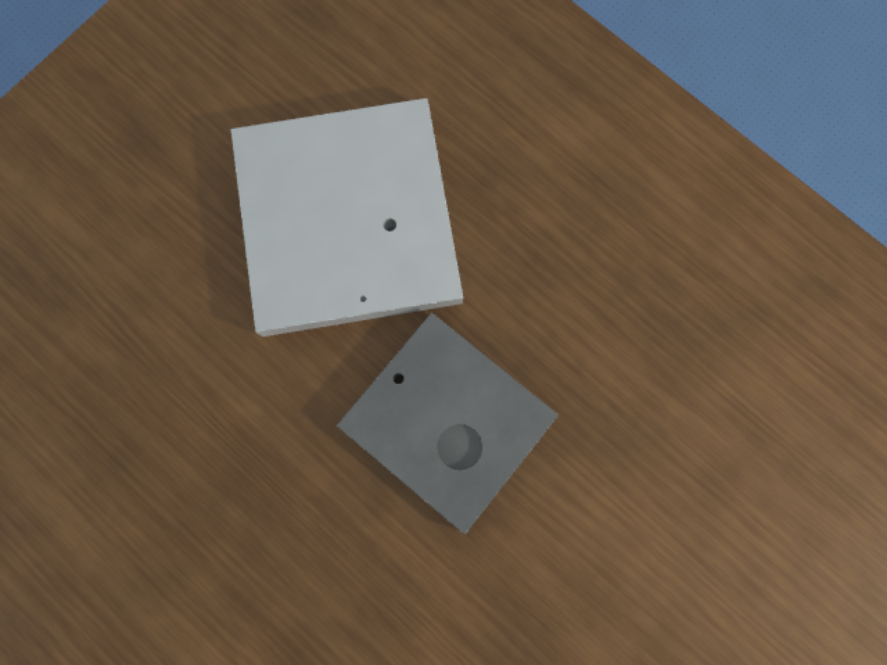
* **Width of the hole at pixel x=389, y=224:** 1.0cm
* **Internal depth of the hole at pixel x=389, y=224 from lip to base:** 1.9cm
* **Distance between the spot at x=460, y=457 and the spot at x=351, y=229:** 18.6cm
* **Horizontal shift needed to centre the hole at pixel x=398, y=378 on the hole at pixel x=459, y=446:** 6.6cm
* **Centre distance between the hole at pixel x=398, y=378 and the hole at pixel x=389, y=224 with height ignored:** 11.5cm
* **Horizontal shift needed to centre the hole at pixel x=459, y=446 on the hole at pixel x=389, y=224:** 17.1cm
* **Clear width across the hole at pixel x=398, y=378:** 0.8cm
